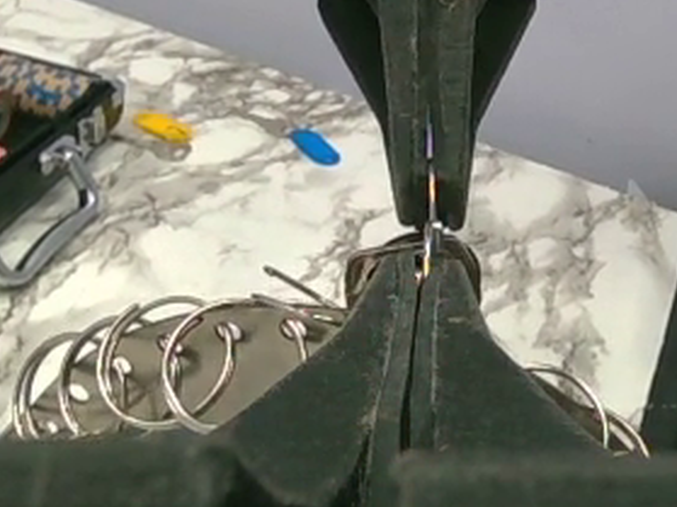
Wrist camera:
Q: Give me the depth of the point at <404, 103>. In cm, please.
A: 16.6cm from the camera.
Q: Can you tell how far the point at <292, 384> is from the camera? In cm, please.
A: 9.8cm from the camera.
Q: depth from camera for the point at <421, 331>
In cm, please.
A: I'd estimate 11.3cm.
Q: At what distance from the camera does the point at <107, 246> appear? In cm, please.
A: Close to 56.4cm.
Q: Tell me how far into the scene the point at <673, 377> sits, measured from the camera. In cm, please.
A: 53.9cm or so.
